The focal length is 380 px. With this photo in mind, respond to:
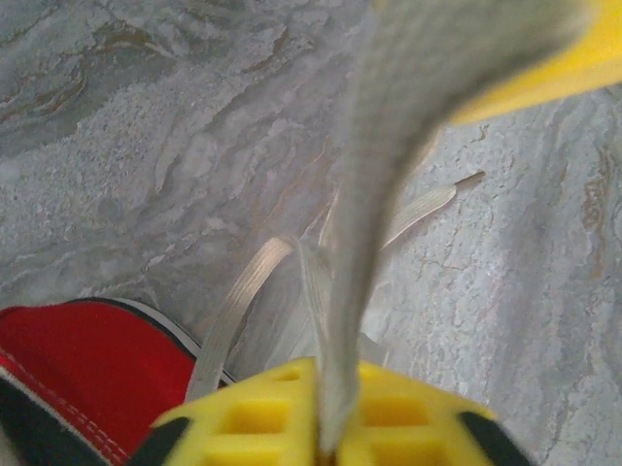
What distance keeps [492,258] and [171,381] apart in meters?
0.151

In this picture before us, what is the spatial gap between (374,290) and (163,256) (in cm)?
9.9

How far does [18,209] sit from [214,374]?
12.6cm

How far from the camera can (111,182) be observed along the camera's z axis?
7.33 inches

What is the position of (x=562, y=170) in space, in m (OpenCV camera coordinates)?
(0.131, -0.034, 0.201)

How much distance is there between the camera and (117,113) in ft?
0.646

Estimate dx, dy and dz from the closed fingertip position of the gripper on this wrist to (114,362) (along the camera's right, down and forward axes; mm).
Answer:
(-67, 7, 30)

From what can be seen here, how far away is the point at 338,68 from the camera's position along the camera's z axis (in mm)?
212

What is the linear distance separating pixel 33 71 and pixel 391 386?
240 mm

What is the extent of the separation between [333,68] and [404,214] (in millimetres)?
92

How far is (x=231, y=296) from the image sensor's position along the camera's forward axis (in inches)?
6.82

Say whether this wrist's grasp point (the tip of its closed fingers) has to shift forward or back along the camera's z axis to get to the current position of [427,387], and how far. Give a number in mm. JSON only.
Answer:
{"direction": "back", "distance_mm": 20}

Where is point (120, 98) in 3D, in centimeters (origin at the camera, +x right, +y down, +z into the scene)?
(-10.3, -7.1, 20.0)

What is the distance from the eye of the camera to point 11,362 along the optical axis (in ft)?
0.333

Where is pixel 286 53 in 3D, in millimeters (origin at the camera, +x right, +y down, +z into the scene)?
(-17, -101, 213)

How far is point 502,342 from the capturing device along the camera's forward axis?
174 millimetres

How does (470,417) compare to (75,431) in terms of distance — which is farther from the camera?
(75,431)

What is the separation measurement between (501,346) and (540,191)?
8.3cm

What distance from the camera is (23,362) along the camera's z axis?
0.105 m

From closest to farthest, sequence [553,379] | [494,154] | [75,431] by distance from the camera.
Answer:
[75,431]
[553,379]
[494,154]

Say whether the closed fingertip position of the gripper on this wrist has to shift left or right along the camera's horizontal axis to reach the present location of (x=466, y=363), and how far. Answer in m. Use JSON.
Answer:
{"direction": "right", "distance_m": 0.066}

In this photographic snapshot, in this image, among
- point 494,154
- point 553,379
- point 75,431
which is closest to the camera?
point 75,431

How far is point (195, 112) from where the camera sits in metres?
0.200

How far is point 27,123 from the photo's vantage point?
0.632ft

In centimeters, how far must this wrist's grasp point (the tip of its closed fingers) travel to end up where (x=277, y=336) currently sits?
7.9

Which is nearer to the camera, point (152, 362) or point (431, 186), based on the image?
point (152, 362)

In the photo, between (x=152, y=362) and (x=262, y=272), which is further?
(x=262, y=272)
